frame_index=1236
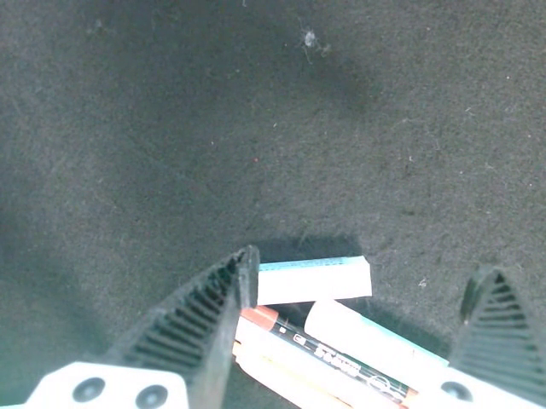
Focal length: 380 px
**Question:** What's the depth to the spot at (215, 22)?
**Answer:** Approximately 0.187 m.

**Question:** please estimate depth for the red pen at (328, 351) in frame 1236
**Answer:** Its depth is about 0.193 m.

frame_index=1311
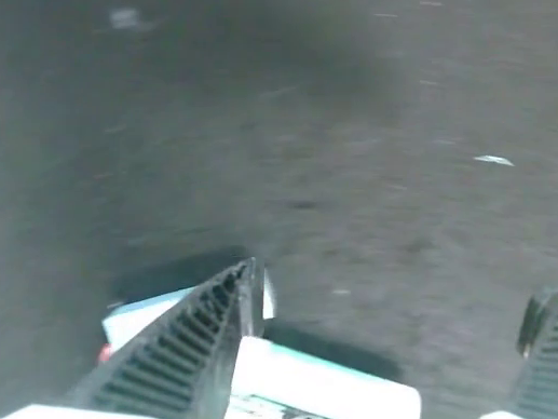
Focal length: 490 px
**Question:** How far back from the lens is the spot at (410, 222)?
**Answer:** Close to 0.195 m.

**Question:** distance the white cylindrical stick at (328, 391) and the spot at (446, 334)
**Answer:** I get 0.054 m.

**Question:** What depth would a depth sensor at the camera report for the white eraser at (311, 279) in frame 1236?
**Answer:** Roughly 0.186 m.

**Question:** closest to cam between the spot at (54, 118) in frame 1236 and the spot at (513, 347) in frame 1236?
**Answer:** The spot at (513, 347) in frame 1236 is closer.

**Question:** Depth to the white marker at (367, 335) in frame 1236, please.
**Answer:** Around 0.189 m.

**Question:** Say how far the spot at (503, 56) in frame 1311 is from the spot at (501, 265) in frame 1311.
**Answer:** approx 0.082 m

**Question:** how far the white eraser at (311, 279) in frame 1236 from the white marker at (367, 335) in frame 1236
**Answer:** Around 0.039 m.

